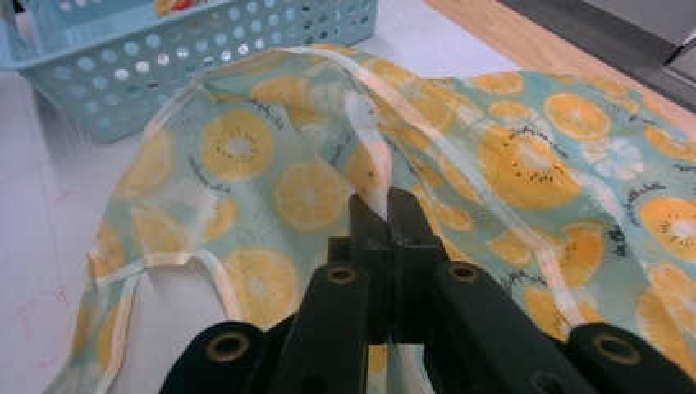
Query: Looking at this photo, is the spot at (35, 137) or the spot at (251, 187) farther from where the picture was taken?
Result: spot at (35, 137)
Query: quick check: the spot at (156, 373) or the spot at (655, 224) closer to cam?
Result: spot at (156, 373)
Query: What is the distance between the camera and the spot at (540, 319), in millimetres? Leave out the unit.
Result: 199
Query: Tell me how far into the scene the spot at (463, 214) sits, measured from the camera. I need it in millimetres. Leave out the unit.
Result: 217
